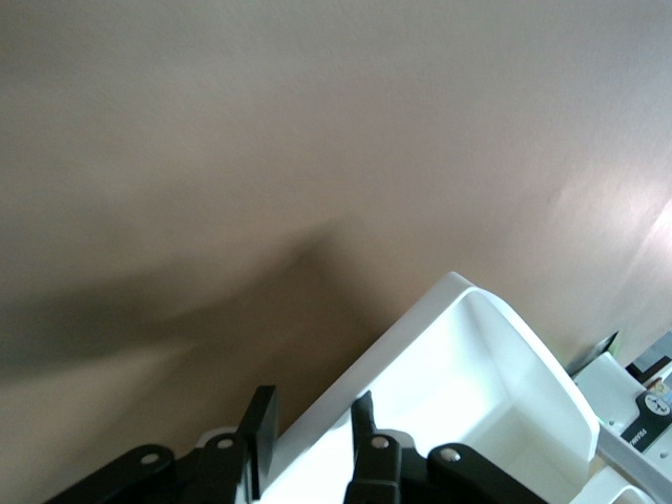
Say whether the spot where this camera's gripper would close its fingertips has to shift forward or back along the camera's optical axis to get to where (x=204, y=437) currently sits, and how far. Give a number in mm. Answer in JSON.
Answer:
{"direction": "back", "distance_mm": 40}

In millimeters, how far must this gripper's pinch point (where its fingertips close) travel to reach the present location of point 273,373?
99

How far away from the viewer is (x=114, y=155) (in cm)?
14.1

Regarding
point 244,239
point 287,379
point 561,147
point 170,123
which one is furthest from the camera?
point 561,147

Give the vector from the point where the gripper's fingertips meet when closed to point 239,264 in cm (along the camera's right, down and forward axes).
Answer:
(-3.7, -5.9, 3.1)

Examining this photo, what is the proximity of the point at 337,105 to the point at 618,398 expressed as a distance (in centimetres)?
77.6

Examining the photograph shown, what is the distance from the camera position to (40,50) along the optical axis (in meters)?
0.116

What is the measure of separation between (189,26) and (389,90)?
0.091 metres

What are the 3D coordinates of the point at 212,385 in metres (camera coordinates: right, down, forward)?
(-0.073, 0.074, 0.233)

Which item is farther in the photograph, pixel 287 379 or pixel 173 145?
pixel 287 379

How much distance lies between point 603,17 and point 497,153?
9.7 centimetres

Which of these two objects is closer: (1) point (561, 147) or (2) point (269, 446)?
(2) point (269, 446)

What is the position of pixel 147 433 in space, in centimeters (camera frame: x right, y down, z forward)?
(-10.7, 9.8, 22.5)

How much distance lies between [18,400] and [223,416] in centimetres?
11.1

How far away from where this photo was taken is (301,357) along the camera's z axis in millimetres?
264

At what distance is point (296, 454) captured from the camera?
0.143m

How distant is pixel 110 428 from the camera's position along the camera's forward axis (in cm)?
20.8

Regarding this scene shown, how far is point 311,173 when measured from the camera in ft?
0.622

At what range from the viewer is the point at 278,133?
17.0 cm

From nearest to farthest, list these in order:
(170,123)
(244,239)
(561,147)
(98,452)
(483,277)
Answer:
1. (170,123)
2. (244,239)
3. (98,452)
4. (561,147)
5. (483,277)

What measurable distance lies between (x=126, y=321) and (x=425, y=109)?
175 millimetres

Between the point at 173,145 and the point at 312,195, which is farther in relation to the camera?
the point at 312,195

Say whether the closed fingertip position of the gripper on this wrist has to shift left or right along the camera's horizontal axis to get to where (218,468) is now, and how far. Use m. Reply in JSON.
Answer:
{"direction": "left", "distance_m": 0.020}

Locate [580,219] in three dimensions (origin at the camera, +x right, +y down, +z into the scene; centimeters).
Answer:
(22.8, -3.5, 38.3)

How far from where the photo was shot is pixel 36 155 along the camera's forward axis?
129mm

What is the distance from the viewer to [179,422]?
23.4 cm

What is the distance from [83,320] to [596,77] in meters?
0.332
